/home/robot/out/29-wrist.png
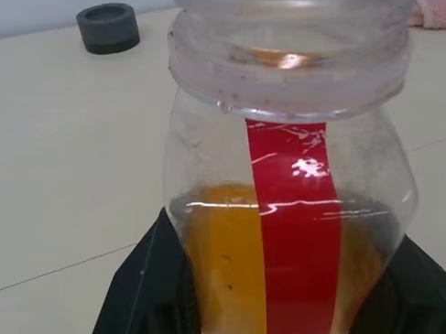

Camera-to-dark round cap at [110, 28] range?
Approximately 384 mm

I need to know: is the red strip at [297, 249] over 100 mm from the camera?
No

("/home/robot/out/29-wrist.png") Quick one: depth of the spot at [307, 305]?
Approximately 62 mm

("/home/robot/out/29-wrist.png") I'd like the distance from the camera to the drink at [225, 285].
Approximately 64 mm

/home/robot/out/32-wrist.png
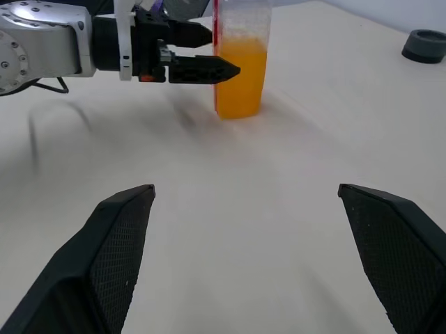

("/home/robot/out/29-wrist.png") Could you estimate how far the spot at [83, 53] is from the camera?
Approximately 405 mm

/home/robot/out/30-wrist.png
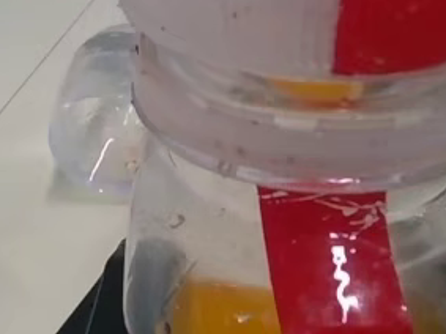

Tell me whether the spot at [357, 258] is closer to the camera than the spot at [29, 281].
Yes

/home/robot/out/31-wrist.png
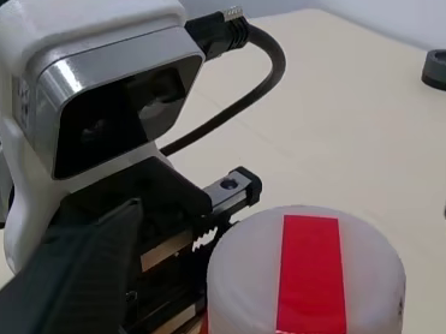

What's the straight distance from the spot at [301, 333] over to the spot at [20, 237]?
Approximately 111 mm

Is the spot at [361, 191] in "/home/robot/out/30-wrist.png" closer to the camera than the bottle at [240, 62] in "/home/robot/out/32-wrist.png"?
Yes

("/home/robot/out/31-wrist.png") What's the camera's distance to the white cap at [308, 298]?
Approximately 84 mm

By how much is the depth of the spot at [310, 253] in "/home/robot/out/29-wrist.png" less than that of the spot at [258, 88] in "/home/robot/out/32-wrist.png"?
262 mm

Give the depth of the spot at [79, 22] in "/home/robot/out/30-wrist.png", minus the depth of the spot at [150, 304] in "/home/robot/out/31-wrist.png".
341 mm

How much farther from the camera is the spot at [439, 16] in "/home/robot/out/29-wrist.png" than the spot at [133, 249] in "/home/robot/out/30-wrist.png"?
310 mm

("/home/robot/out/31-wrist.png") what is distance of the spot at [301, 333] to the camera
Approximately 79 mm

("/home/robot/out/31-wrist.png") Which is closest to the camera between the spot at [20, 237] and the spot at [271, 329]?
The spot at [271, 329]

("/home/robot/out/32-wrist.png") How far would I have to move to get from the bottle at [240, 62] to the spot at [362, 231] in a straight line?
Approximately 245 mm

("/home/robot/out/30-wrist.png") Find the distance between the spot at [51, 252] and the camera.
Approximately 276 mm

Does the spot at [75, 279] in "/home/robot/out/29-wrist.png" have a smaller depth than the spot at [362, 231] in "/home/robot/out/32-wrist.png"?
No

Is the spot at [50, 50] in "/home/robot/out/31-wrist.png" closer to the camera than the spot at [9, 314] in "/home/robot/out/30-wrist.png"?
Yes

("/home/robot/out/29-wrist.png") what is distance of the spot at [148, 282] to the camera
Approximately 62 mm

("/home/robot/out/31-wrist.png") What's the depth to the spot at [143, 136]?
Approximately 147 mm

